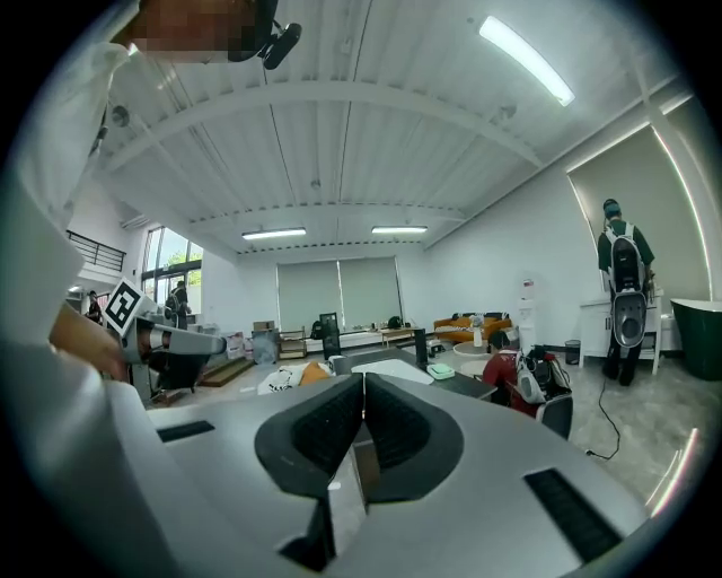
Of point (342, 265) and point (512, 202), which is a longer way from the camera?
point (342, 265)
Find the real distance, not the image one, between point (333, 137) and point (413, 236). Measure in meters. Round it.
3.6
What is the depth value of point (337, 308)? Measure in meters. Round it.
4.7
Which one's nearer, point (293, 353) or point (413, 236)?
point (293, 353)
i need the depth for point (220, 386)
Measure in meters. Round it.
2.1
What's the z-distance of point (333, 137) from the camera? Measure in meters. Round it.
1.5
